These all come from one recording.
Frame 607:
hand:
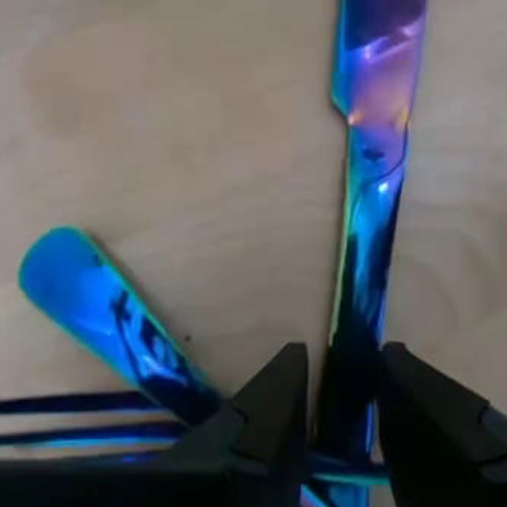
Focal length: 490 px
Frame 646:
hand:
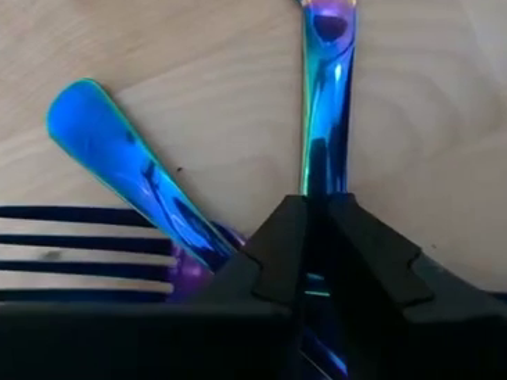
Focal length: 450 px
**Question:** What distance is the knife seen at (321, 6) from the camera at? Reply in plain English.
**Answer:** 0.110 meters or so.

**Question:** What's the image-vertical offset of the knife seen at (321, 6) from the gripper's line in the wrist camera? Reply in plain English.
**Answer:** Should be 0.046 meters up.

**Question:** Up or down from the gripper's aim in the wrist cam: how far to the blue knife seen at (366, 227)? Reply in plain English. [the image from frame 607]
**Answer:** Just 0.028 meters up.

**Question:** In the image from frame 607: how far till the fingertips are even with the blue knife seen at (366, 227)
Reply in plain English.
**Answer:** It's 0.006 meters.

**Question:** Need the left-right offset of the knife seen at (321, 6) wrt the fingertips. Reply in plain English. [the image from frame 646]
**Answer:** Should be 0.002 meters to the right.

